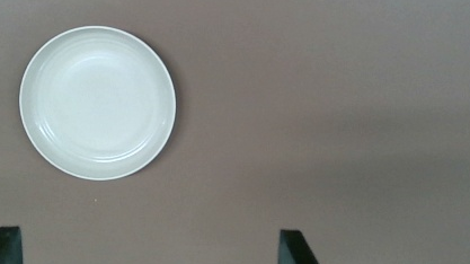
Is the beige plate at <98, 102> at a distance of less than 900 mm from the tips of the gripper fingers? yes
